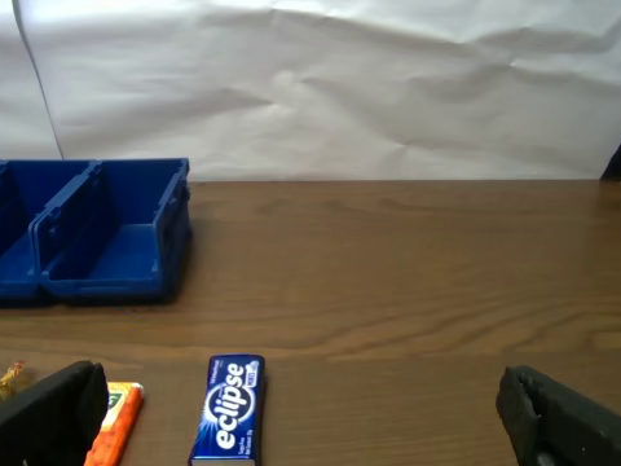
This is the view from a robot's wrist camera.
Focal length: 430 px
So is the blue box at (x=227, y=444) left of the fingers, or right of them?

left

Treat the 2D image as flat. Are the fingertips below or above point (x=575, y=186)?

below

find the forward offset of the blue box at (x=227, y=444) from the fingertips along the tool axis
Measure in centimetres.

8 centimetres

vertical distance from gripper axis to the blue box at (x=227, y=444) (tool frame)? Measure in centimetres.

15 centimetres down

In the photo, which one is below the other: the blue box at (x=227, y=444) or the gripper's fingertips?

the blue box at (x=227, y=444)

